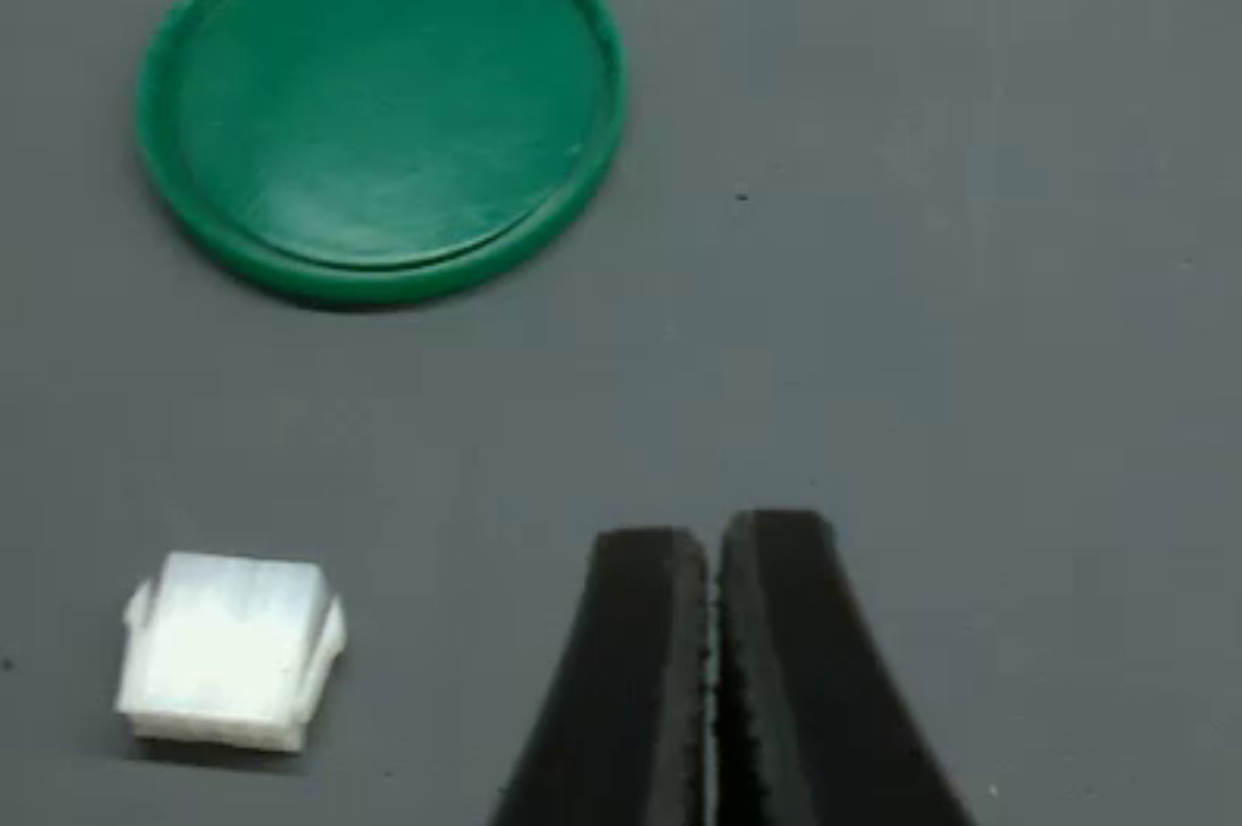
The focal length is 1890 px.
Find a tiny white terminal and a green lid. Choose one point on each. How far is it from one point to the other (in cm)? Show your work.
Tiny white terminal: at (233, 649), depth ≈ 26.6 cm
Green lid: at (380, 101), depth ≈ 33.7 cm
Gap across the image ≈ 7.9 cm
Depth gap = 33.7 - 26.6 = 7.1 cm
Straight-line distance = sqrt(gap across the image^2 + depth gap^2) = sqrt(7.9^2 + 7.1^2) = 10.6 cm
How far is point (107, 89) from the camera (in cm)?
34.5
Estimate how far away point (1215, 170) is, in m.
0.326
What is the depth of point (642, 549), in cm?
15.5
